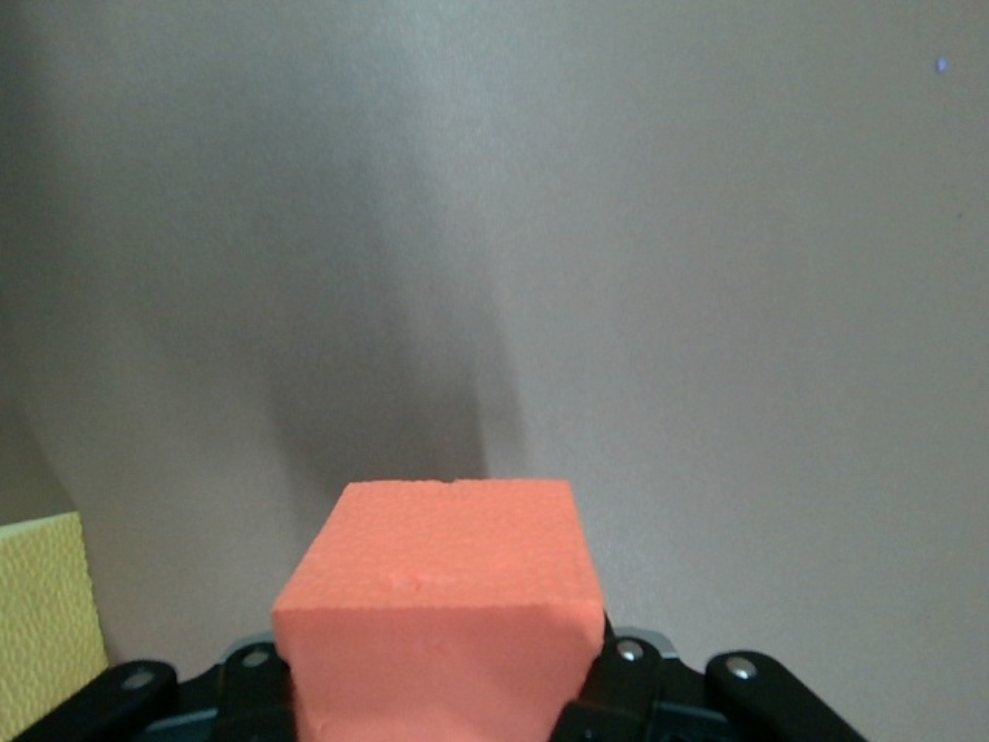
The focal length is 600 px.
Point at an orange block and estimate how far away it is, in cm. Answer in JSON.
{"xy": [438, 617], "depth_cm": 11.9}
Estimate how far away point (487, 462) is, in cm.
23.6
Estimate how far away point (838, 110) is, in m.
0.250
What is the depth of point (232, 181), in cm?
22.8
